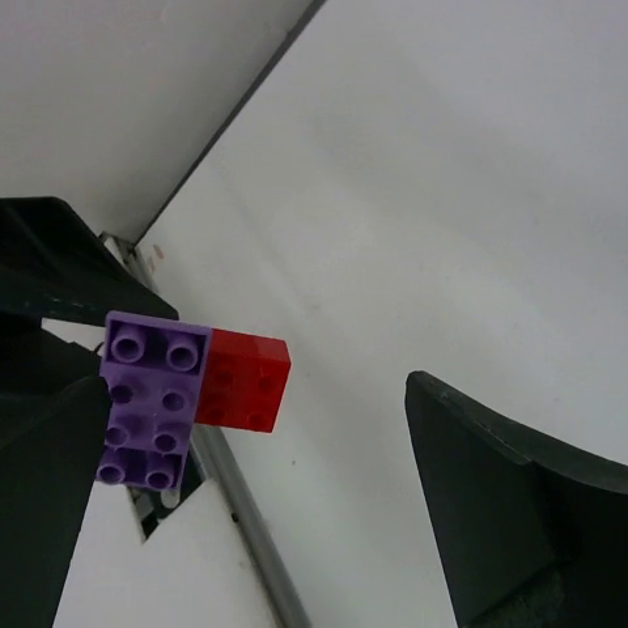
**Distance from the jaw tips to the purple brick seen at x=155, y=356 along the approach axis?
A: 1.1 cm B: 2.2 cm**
A

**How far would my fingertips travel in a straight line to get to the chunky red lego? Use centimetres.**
1.5 cm

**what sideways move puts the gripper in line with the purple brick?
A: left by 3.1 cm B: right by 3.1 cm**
A

